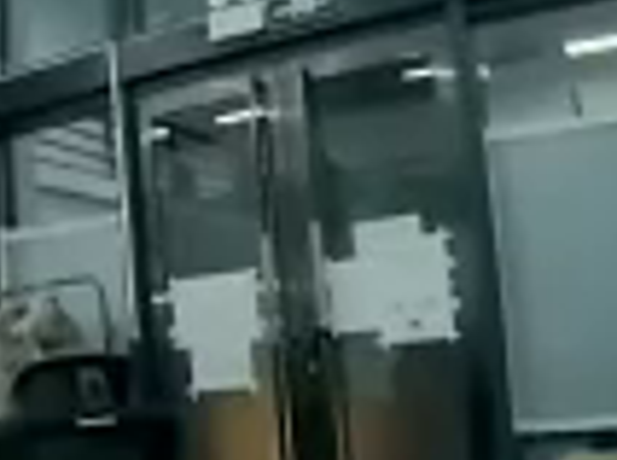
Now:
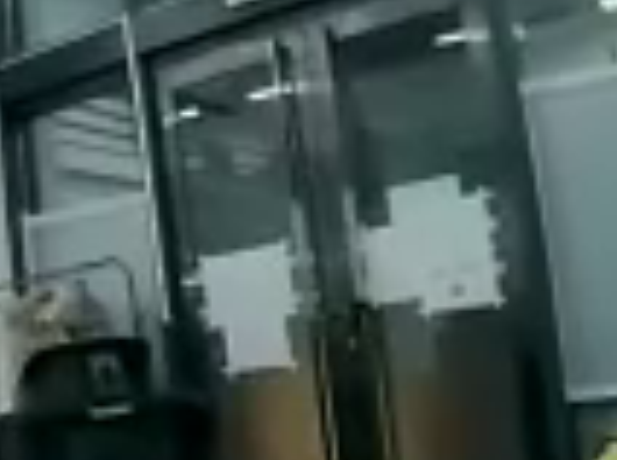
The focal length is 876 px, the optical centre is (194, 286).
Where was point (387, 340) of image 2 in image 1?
[345, 367]
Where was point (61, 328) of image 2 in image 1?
[35, 342]
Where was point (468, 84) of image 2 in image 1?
[432, 121]
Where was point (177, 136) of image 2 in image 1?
[151, 159]
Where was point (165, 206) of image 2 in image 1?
[140, 228]
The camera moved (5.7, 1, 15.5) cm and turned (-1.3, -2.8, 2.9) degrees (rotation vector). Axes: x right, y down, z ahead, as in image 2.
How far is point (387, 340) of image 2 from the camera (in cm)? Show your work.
Same point in image 1: (345, 367)
Lens distortion: small
Corrected for the turn = (345, 367) rotated by (1.3, 2.8, -2.9) degrees = (393, 339)
Shift in x = 393 − 387 = 6 px, too small to triangulate
Depth ≈ 338.1 cm
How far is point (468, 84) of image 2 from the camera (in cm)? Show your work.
Same point in image 1: (432, 121)
Lens distortion: too large to triangulate
Depth ≈ 322.5 cm
